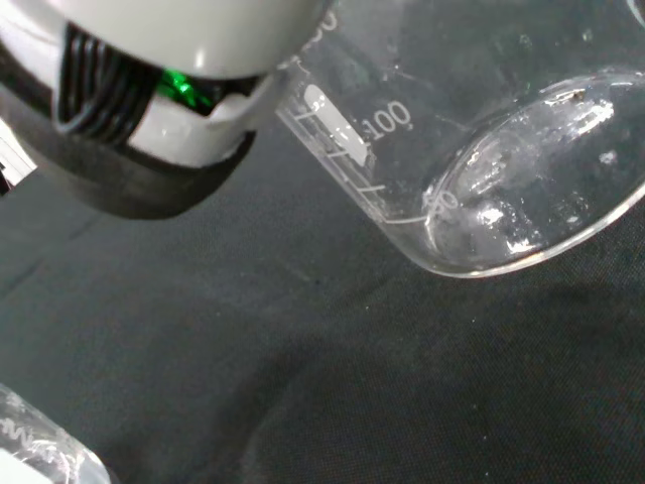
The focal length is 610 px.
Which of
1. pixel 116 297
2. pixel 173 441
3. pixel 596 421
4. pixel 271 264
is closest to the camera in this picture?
pixel 596 421

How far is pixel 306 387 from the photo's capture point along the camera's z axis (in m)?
0.170

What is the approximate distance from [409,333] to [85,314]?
0.576ft

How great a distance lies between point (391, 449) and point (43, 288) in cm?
25.4

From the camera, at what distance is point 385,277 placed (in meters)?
0.189

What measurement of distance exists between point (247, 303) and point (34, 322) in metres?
0.144

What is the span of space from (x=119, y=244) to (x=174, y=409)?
0.153 meters

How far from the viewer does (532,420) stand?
128 mm

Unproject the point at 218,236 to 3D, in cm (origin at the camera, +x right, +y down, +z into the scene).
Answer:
(-4.7, -0.3, 27.1)

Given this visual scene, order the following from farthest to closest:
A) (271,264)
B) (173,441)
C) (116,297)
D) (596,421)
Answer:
(116,297) → (271,264) → (173,441) → (596,421)

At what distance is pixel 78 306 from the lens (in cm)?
29.2

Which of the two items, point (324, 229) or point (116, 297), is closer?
point (324, 229)

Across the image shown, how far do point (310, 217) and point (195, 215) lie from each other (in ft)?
0.278

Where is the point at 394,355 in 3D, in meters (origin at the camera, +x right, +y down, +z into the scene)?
(0.018, 0.030, 0.162)

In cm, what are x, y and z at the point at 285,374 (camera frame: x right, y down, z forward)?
(-1.2, 3.8, 17.9)

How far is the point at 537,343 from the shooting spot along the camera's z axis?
0.142 m

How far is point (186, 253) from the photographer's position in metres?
0.274

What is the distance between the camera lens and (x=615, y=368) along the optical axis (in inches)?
5.01

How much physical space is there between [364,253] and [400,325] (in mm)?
40

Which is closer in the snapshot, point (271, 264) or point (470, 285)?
point (470, 285)

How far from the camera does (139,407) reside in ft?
0.671

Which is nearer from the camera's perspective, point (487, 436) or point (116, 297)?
point (487, 436)

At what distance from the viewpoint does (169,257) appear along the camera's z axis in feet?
0.921
